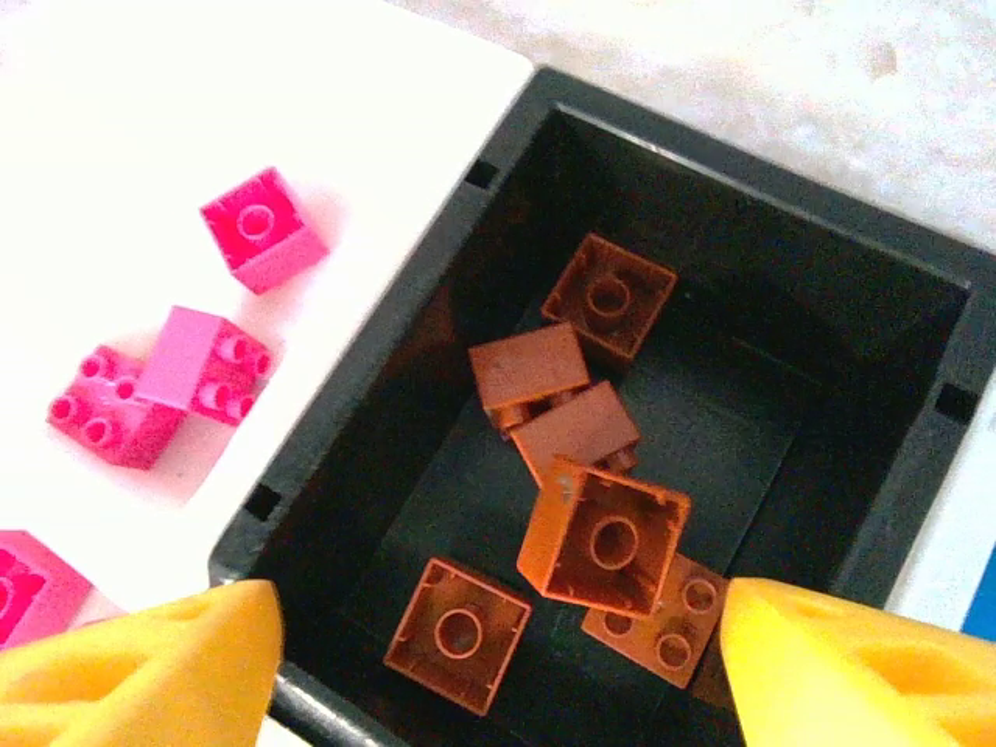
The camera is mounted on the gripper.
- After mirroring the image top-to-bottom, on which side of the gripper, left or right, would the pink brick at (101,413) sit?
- Left
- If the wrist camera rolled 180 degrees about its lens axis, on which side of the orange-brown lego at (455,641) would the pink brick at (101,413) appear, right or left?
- Right
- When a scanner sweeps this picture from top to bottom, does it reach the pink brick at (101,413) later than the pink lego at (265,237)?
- Yes
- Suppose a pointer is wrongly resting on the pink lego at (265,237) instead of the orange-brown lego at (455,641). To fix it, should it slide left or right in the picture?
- Right
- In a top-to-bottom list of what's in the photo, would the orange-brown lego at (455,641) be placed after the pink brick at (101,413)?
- Yes
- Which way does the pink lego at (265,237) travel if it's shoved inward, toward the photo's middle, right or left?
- Right
